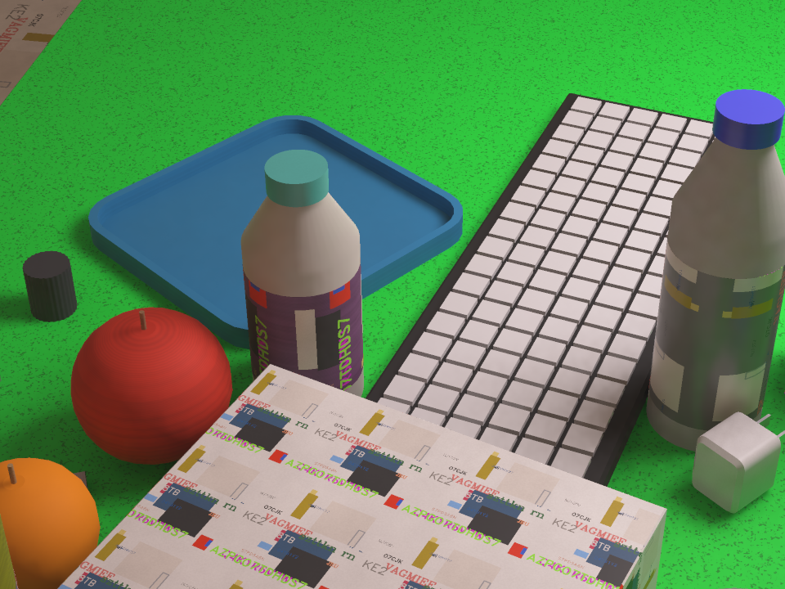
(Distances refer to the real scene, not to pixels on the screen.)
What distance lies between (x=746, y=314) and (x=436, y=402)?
0.16 meters

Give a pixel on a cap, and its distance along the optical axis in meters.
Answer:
(50,286), 0.834 meters

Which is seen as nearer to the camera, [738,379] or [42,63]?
[738,379]

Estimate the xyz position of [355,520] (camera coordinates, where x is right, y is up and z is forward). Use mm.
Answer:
(-16, -96, 649)

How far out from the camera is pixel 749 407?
749mm

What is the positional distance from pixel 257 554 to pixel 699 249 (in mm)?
241

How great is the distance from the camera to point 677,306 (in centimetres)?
72.0

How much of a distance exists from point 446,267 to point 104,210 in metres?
0.21

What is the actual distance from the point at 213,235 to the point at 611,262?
0.24 meters

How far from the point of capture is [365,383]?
805 mm

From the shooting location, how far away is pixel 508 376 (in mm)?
784

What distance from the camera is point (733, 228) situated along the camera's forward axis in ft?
2.24

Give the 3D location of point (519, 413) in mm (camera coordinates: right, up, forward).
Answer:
(63, -59, 760)

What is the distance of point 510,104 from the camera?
103.0cm

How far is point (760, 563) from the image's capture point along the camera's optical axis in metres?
0.70

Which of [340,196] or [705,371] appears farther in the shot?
[340,196]

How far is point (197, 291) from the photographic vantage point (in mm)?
864

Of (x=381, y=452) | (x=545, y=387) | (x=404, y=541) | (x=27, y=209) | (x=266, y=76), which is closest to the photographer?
(x=404, y=541)

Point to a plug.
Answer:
(737, 460)
